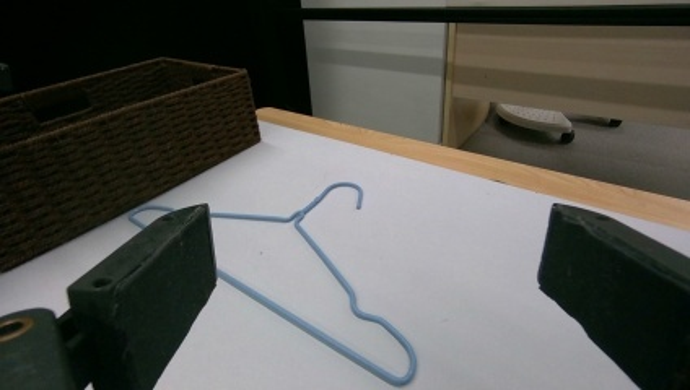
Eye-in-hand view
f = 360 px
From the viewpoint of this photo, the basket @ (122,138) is 42.9cm away.
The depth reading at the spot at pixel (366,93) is 168.6cm.
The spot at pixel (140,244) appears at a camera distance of 7.0cm.
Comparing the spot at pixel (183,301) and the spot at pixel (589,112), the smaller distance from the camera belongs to the spot at pixel (183,301).
